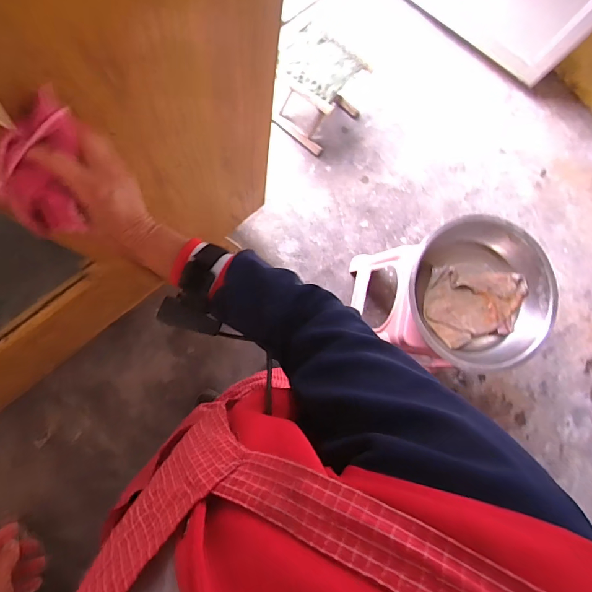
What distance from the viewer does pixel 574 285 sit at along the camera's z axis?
160.2 cm

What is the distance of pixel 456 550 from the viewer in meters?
0.15

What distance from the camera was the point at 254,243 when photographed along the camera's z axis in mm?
1339

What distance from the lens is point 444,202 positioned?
1453 millimetres

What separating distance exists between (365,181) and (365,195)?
0.189 ft

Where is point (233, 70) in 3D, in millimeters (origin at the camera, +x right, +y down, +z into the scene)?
(-85, -307, 513)

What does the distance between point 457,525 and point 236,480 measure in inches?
4.78

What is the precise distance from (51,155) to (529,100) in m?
1.77

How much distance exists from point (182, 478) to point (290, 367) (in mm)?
155

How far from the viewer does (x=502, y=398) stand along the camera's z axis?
1.37 metres

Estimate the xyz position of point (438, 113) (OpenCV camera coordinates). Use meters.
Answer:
(0.593, -0.763, 1.572)

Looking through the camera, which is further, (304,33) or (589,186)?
(589,186)

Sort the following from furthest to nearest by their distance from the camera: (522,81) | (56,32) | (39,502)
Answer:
(522,81), (39,502), (56,32)

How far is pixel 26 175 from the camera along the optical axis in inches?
13.97

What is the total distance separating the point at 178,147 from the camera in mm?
574

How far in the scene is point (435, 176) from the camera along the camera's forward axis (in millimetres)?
1472

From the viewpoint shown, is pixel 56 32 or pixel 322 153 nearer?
pixel 56 32

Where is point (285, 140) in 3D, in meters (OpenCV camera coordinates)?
(-0.039, -0.561, 1.362)

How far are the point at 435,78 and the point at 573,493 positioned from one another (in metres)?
1.73

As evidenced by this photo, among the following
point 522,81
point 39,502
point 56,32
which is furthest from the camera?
point 522,81

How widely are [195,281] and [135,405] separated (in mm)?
1031

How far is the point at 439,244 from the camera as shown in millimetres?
911

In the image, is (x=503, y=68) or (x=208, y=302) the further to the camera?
(x=503, y=68)
